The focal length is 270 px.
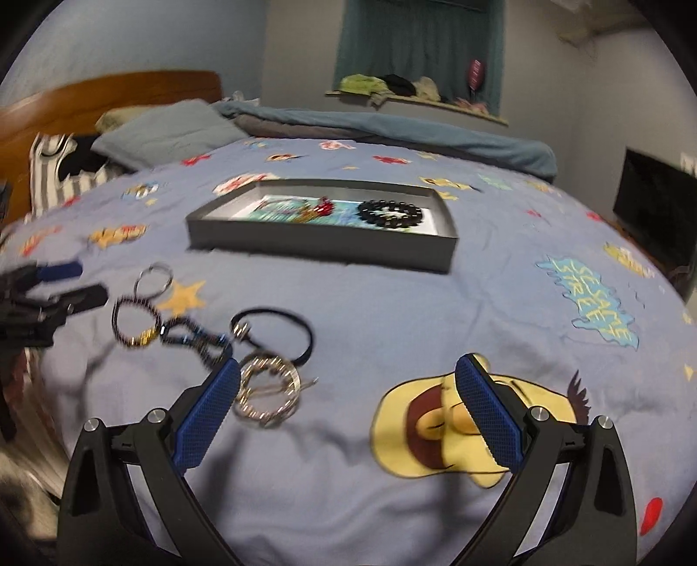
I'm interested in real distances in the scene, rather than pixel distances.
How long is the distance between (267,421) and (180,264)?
200mm

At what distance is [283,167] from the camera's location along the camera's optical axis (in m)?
0.631

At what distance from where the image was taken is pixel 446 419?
0.410ft

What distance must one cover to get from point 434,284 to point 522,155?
1183mm

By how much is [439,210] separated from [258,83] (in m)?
2.544

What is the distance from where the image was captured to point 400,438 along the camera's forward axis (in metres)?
0.122

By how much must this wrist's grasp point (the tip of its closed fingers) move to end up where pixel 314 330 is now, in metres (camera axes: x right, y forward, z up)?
(-0.021, 0.046, 0.007)

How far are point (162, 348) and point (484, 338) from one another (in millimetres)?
232

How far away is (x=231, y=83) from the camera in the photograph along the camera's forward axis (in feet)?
5.080

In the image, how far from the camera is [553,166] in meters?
0.878

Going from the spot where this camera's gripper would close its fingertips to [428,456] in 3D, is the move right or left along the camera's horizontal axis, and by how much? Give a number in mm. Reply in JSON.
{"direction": "right", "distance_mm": 42}

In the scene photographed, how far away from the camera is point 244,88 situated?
173.4 centimetres

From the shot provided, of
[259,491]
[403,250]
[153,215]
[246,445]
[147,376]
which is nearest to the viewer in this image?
[259,491]

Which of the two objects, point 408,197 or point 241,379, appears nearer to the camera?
point 241,379

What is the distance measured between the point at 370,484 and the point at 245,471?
65 millimetres

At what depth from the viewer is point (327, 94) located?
195.3 centimetres

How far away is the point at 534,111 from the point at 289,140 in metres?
2.163

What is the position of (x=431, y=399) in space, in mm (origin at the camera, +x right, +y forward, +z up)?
(49, 136, -65)

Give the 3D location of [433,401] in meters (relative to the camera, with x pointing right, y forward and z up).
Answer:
(0.049, 0.134, -0.065)

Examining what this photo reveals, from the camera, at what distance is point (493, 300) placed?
0.201 metres

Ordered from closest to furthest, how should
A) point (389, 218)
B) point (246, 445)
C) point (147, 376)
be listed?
point (246, 445) → point (147, 376) → point (389, 218)

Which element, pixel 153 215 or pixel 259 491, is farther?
pixel 153 215

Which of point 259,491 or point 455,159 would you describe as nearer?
point 259,491

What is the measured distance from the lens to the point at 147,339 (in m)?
0.169

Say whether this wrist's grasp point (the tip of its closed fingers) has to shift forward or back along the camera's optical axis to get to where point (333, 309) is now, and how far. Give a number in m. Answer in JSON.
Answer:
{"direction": "forward", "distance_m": 0.063}

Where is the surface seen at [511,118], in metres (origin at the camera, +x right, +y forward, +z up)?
(1.450, 1.657, 1.454)

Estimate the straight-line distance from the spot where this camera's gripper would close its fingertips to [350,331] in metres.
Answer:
0.046
